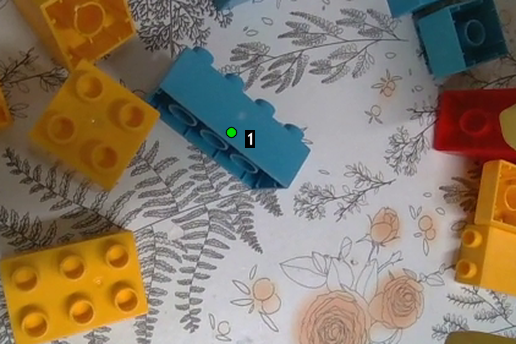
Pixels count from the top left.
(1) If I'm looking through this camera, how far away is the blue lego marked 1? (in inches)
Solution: 7.0 in
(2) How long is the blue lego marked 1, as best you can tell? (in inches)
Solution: 2.5 in
